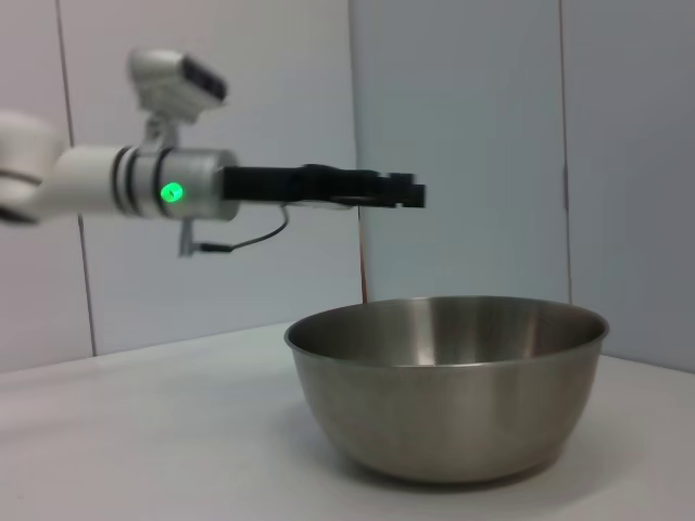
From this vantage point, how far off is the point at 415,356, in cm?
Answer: 55.7
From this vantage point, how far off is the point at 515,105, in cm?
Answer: 74.9
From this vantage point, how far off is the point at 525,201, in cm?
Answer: 76.0
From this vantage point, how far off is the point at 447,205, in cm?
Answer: 86.9
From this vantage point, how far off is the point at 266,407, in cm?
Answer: 58.8
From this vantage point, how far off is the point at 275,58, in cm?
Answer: 92.0
